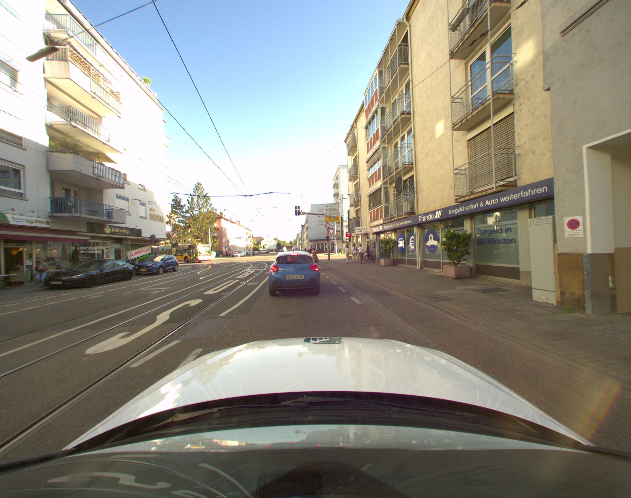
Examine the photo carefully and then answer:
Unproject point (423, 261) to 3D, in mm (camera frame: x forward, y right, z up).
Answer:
(12697, 5599, -744)

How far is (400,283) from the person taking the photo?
348 inches

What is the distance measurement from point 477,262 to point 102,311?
39.8 ft

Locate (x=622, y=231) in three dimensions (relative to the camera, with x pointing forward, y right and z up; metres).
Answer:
(4.52, 5.79, 0.30)

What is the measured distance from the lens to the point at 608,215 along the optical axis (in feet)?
14.8

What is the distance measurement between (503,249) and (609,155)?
3.80 meters

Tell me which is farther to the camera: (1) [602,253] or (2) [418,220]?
(2) [418,220]

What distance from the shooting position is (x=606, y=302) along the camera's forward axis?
4.39 meters

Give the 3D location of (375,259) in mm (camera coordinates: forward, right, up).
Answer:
(20237, 4770, -1007)

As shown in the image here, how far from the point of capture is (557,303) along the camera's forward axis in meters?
4.94

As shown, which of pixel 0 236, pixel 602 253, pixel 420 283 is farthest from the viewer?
pixel 0 236

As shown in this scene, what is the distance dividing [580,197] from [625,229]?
42.9 inches

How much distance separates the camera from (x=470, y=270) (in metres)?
9.23

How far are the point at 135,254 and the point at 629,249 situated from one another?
104ft

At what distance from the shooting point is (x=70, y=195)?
17.8m

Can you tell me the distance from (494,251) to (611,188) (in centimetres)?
476

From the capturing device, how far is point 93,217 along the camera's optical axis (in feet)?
51.6

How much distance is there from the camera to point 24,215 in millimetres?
12957

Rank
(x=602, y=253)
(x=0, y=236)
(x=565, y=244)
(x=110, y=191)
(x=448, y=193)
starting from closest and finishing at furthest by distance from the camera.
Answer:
(x=602, y=253), (x=565, y=244), (x=448, y=193), (x=0, y=236), (x=110, y=191)

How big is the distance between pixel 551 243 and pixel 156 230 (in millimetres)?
30367

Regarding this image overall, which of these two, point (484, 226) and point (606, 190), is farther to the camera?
point (484, 226)

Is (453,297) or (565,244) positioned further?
(453,297)

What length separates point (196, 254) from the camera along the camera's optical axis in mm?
35563
